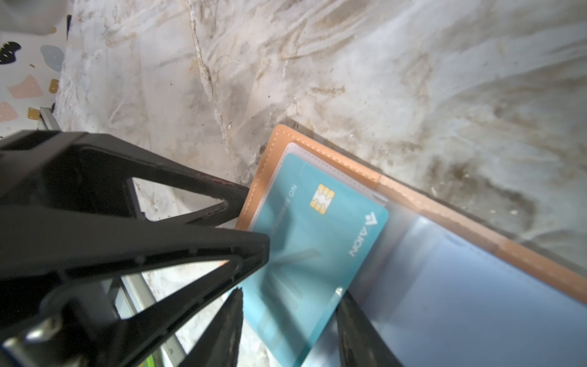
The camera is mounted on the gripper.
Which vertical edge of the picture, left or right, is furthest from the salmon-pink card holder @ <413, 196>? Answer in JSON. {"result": "left"}
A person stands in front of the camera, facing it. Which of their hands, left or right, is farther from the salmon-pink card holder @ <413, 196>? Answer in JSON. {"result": "right"}
